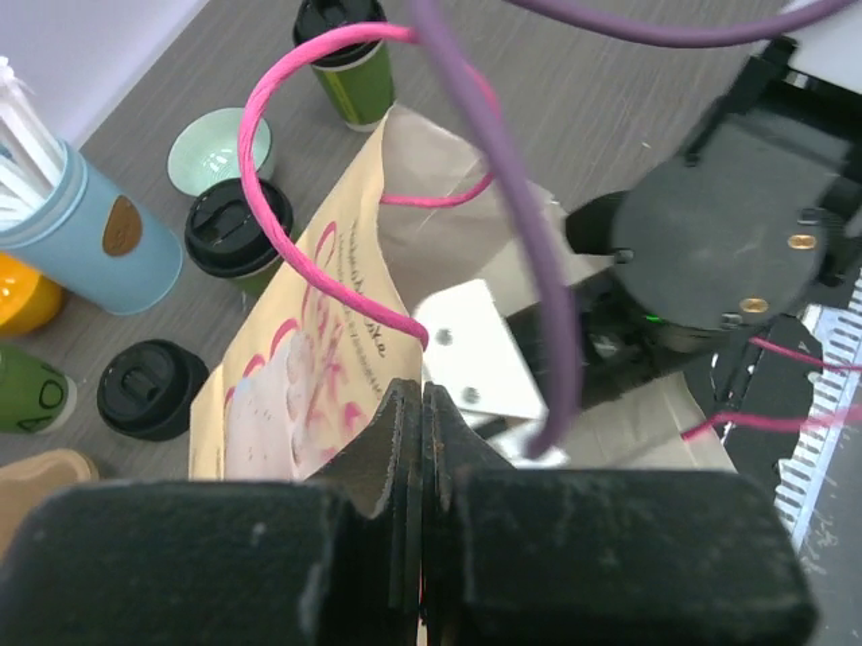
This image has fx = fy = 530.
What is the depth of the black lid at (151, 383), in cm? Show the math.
Physical size ≈ 8.6 cm
Edges: (131, 436), (167, 342)
Size in the image = √((167 − 131)² + (436 − 342)²) = 101 px
Distance from the camera = focal length × physical size / size in the image = 530 × 8.6 / 101 = 45.1 cm
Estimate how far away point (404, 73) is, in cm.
59.5
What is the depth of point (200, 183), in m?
0.544
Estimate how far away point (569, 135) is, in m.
0.528
